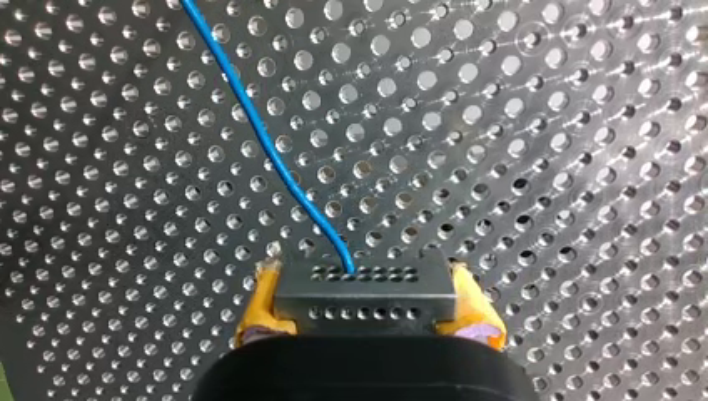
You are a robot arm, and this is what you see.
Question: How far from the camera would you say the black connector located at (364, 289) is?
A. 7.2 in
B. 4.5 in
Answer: B.

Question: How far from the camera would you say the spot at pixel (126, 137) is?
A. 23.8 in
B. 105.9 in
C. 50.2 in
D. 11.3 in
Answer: D.

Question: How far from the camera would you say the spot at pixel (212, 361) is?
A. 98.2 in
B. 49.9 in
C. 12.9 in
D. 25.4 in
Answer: C.

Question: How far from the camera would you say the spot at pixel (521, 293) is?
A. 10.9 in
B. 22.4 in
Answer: A.

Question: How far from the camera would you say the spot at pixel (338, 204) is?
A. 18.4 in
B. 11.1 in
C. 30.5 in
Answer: B.

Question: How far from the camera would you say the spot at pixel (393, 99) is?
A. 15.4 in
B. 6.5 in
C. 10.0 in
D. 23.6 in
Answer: C.

